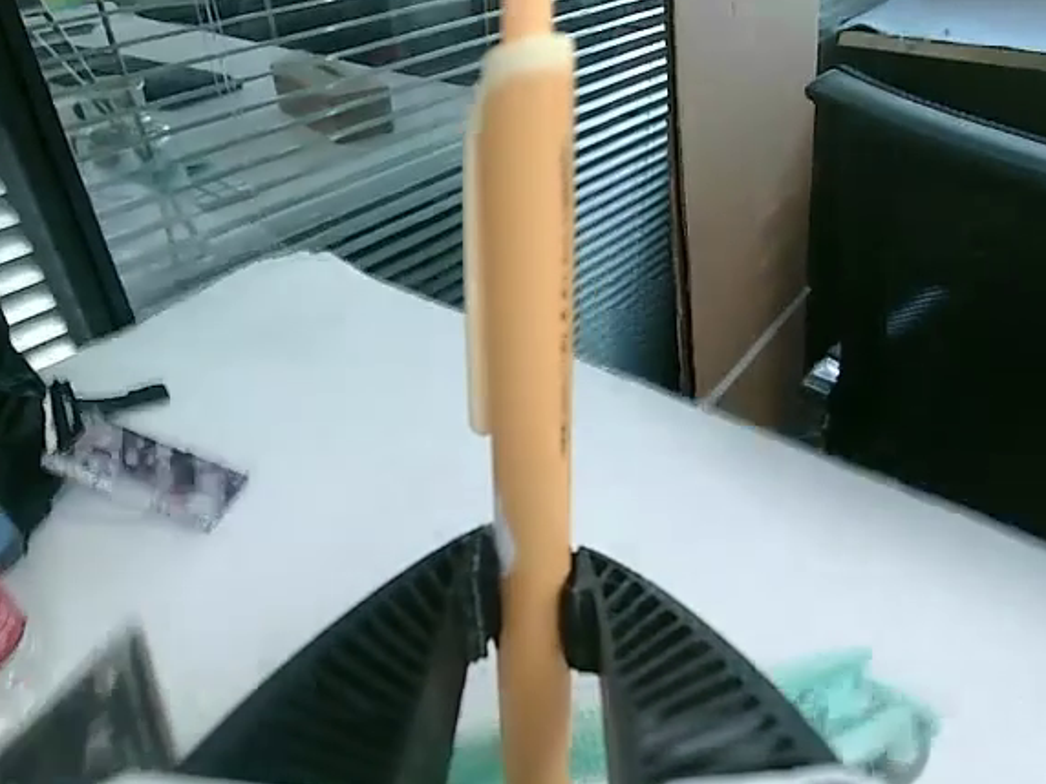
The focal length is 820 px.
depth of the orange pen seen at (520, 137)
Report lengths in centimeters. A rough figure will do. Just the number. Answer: 11
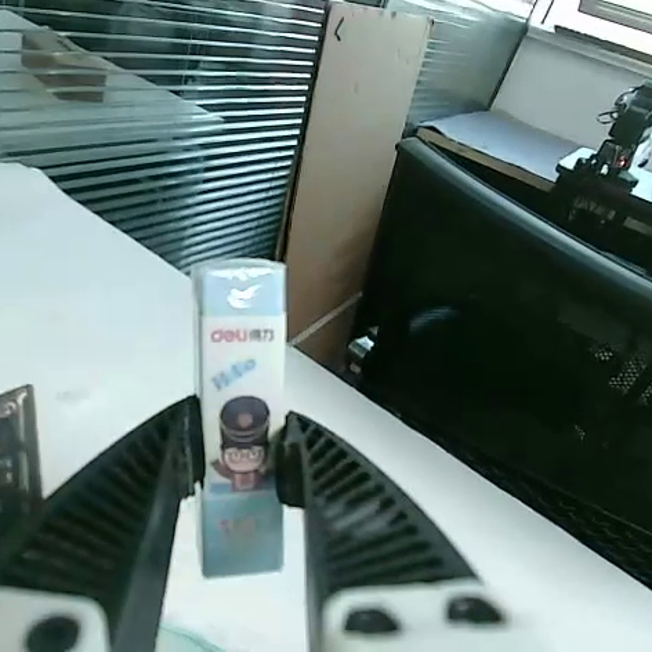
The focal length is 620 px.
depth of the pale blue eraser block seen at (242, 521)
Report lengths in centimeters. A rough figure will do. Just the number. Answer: 14
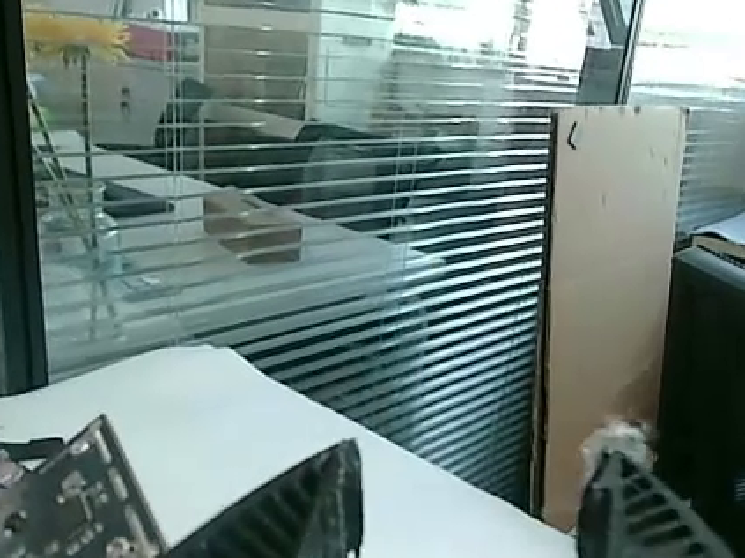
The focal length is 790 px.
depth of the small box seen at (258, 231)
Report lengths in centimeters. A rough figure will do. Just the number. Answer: 84
